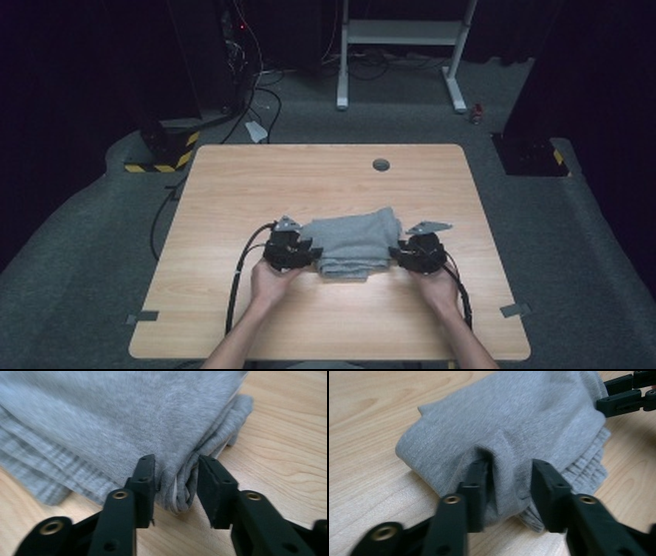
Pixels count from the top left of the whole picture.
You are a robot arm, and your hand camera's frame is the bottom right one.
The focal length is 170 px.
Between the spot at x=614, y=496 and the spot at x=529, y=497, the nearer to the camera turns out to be the spot at x=529, y=497.
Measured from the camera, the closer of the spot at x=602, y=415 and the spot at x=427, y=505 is the spot at x=427, y=505.
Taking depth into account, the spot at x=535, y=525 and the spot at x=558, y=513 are 4.5cm apart.
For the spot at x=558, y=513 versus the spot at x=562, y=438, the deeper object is the spot at x=562, y=438.
